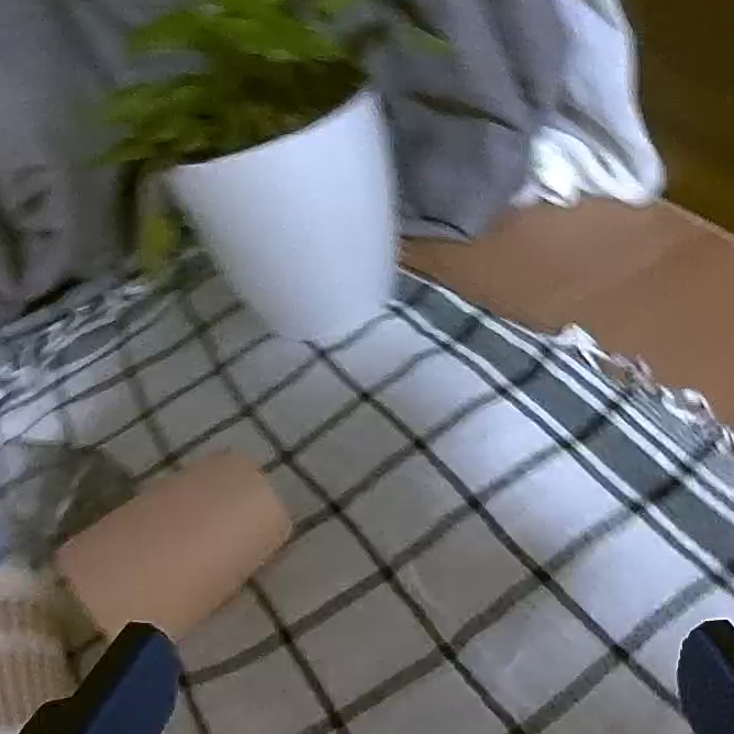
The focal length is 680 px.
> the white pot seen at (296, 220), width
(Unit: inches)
4.7 inches.
